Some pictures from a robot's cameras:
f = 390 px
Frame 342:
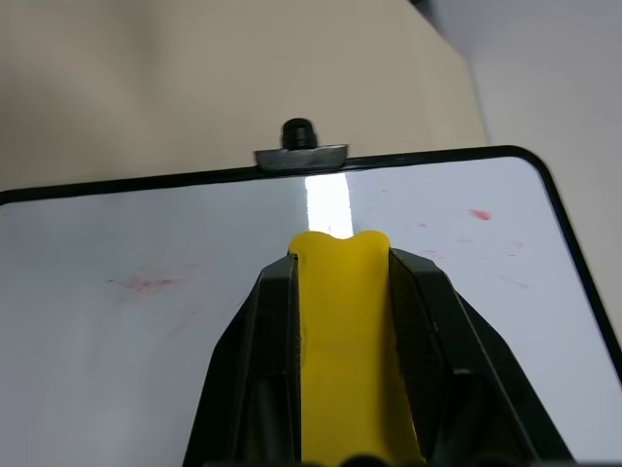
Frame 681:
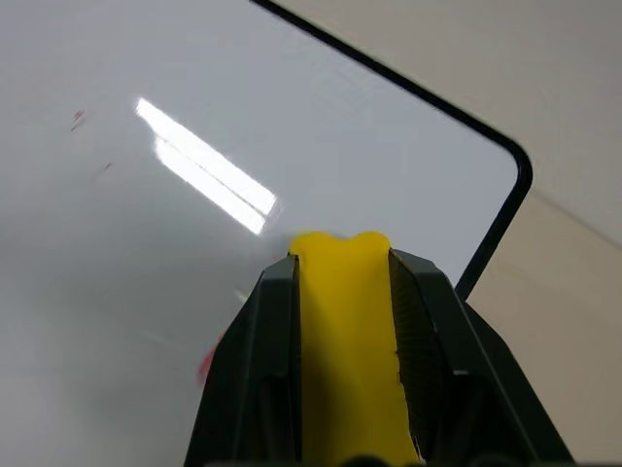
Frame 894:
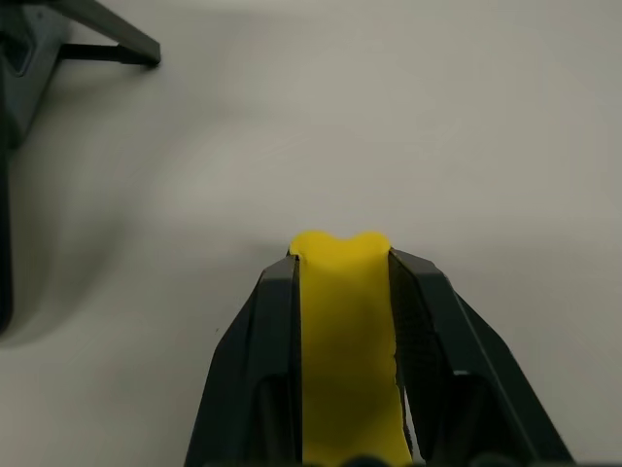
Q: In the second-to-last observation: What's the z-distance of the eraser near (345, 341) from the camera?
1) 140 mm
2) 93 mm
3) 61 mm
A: 2
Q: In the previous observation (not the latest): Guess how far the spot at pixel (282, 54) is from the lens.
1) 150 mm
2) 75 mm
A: 1
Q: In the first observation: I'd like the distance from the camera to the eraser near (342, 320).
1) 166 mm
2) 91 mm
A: 2
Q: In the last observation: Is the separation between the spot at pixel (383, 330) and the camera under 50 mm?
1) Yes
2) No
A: 2
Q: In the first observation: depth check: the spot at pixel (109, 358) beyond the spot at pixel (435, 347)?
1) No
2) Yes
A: 2
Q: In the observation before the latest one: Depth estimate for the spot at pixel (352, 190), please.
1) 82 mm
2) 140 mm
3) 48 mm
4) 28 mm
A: 2
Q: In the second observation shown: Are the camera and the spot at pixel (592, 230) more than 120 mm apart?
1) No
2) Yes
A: 2
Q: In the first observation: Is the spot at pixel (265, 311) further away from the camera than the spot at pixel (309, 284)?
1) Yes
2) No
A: 2
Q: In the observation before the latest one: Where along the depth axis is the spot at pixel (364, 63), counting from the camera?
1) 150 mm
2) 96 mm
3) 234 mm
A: 1
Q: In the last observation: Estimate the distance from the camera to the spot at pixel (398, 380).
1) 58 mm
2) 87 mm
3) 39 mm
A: 2
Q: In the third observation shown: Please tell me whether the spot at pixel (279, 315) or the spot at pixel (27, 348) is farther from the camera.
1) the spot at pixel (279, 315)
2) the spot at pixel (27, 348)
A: 2
